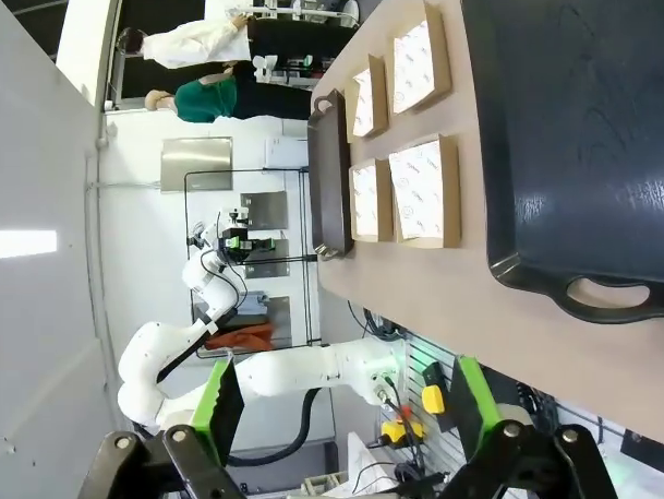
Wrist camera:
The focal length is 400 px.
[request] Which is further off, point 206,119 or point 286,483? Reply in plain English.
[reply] Point 286,483 lies farther out.
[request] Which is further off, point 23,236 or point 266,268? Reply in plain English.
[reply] Point 266,268 lies farther out.
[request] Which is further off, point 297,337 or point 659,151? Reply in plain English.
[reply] Point 297,337 lies farther out.
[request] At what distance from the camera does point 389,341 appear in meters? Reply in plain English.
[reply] Approximately 0.98 m.
